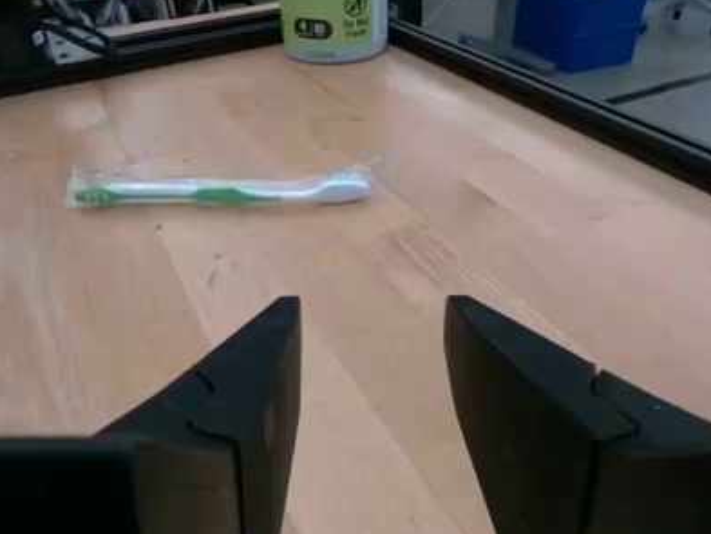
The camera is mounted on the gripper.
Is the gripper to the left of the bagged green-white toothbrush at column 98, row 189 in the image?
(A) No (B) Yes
A
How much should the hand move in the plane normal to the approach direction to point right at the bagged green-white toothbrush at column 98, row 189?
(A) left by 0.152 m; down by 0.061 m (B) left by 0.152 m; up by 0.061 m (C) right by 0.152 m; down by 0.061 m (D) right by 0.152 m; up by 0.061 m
A
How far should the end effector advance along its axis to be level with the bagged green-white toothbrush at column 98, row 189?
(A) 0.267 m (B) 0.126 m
A
